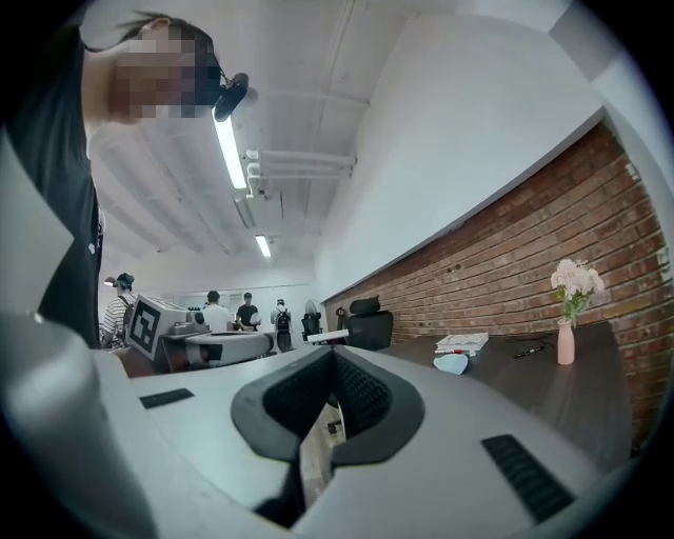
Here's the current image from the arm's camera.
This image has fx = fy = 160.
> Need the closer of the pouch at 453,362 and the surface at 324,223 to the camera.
the pouch at 453,362
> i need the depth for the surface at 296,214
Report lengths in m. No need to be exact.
3.37 m
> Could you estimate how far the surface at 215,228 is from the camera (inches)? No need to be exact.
135 in
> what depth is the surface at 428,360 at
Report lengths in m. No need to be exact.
0.66 m
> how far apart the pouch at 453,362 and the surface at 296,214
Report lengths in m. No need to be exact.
3.53 m
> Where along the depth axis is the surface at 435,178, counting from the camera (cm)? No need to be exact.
80 cm
